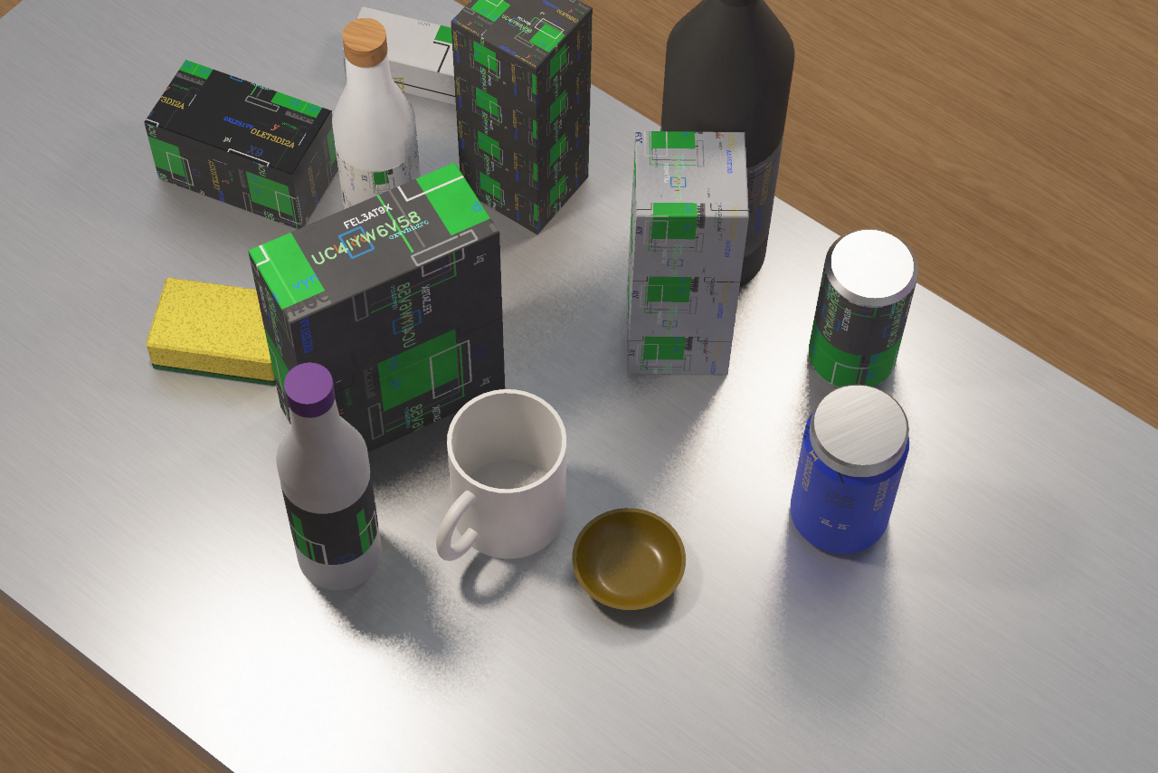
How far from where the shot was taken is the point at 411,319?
147.2cm

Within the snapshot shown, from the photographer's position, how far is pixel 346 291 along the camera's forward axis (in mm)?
1416

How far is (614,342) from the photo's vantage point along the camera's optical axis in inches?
64.49

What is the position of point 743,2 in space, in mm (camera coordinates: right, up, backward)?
(107, 251, -1421)

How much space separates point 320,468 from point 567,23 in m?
0.375

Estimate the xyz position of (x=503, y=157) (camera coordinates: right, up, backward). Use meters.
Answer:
(-0.057, 0.172, -1.633)

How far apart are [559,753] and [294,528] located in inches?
9.25

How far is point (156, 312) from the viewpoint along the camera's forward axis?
160.8 cm

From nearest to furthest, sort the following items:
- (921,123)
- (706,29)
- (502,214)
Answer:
1. (706,29)
2. (502,214)
3. (921,123)

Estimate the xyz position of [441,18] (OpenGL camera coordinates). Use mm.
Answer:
(-114, 305, -1801)

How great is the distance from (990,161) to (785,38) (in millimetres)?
1461

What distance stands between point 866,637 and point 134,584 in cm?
51.4

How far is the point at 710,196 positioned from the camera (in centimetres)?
146.0

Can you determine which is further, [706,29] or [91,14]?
[91,14]

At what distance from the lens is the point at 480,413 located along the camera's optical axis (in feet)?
4.963

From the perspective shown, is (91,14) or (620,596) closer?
(620,596)

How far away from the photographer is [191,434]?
159.3 cm

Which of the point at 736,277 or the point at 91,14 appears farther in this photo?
the point at 91,14

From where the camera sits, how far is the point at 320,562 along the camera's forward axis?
1494mm

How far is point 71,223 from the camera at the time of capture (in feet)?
5.543

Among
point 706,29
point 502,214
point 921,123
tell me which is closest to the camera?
point 706,29

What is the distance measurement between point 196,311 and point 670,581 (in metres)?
0.405

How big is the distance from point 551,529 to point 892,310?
0.934 ft
